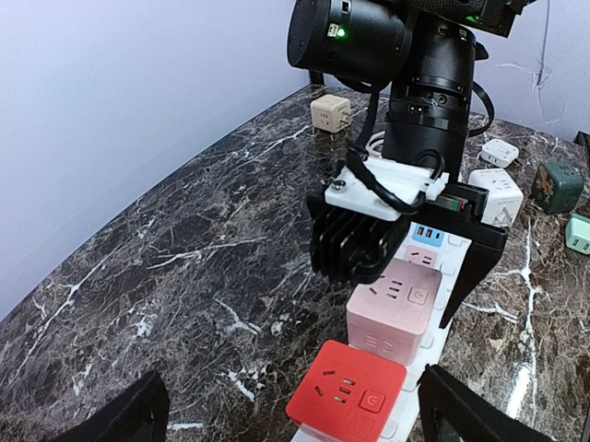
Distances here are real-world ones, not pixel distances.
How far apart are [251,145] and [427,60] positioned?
0.467 metres

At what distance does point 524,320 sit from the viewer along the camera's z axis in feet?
0.832

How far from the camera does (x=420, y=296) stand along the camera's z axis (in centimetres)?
20.8

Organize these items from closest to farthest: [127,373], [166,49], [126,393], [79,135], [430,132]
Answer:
[126,393], [430,132], [127,373], [79,135], [166,49]

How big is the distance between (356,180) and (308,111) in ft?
1.887

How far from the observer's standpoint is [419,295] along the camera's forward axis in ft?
0.685

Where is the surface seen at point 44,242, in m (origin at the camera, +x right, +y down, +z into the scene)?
(-0.420, 0.035, 0.434)

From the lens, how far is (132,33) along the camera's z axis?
443mm

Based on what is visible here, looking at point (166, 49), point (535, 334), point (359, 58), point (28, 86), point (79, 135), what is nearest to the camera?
point (359, 58)

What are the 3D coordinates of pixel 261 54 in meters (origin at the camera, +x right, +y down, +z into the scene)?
(-0.065, -0.407, 0.694)

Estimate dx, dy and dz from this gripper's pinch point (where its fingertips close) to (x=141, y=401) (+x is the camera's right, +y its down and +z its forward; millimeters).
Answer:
(-44, -3, -19)

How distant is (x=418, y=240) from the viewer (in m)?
0.321

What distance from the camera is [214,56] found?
59.5 centimetres

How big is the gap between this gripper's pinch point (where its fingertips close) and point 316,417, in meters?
0.093

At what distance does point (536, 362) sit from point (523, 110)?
1.980 ft

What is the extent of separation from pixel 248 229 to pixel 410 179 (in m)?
0.301

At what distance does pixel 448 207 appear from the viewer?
0.165 meters

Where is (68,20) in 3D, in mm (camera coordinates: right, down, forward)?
(-349, -321, 346)

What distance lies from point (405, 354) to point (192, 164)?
50.9 centimetres

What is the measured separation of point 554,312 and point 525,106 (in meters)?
0.539

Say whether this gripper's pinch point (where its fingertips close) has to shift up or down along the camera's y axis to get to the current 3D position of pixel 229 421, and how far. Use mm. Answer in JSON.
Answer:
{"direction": "down", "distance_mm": 125}

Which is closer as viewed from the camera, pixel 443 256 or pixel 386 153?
pixel 386 153

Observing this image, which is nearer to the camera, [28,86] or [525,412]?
[525,412]

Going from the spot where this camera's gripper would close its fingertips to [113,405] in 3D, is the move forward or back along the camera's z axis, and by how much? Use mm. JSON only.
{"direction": "back", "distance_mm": 26}

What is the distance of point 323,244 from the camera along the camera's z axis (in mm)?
132

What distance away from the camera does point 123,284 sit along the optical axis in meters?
0.384
